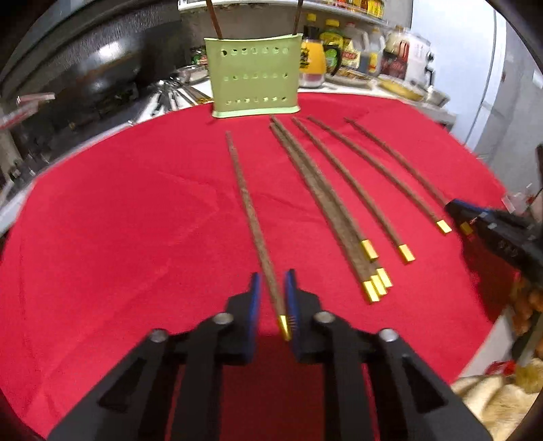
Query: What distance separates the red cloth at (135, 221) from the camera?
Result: Around 16.3 cm
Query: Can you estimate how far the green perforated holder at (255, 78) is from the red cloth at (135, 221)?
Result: Around 24.5 cm
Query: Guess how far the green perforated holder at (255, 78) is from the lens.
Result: Around 24.4 cm
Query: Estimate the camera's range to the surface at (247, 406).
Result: Around 8.4 cm
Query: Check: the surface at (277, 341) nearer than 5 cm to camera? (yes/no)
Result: No
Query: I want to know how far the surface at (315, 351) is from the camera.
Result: Around 6.4 cm
